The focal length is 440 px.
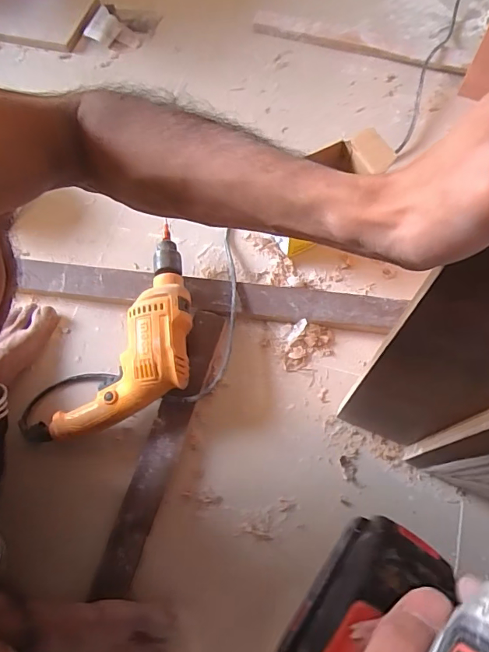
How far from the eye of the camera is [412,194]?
7.25 inches

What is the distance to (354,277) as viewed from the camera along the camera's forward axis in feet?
2.298

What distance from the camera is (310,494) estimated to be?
583 millimetres

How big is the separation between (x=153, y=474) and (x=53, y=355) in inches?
9.54

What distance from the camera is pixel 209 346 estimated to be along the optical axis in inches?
25.24

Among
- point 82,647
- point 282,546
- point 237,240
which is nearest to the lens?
point 82,647

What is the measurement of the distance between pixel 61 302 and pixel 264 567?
0.483 m

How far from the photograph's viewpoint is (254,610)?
0.531m

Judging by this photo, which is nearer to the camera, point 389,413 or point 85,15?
point 389,413

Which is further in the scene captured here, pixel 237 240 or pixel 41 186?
pixel 237 240

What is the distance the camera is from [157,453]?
58.8 centimetres

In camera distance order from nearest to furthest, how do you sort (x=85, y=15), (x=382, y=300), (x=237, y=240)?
(x=382, y=300) < (x=237, y=240) < (x=85, y=15)

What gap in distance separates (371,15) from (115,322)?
2.701 feet

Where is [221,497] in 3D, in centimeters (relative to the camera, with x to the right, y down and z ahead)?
(-3.0, 22.5, 58.3)

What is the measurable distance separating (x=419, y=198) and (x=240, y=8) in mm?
1020

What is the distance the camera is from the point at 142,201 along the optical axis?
32.0 cm

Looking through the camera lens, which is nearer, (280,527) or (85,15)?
(280,527)

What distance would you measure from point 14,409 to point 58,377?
0.071 m

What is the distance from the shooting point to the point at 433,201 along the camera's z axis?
17.3cm

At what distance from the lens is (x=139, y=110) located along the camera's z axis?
0.288 meters

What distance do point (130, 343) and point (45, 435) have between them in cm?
17.5

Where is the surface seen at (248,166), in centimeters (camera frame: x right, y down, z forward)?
(0.2, -8.9, 24.6)

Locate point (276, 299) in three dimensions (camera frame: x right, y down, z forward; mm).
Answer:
(49, -41, 671)
